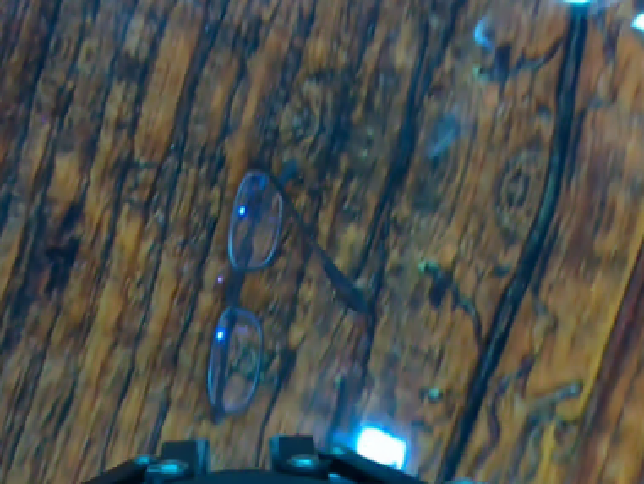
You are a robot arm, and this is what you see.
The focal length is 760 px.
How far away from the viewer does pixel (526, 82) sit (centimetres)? The camera sees pixel (526, 82) at a depth of 42.2 centimetres.
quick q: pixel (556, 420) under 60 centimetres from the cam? yes
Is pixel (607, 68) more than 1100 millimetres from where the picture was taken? no
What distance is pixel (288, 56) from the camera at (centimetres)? The camera is separated from pixel (288, 56) by 39.8 centimetres.
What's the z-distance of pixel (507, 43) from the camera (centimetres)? Pixel (507, 43) is at a depth of 42.1 centimetres.
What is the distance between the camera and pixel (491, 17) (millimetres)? In camera coordinates, pixel (491, 17) has a depth of 420 millimetres.
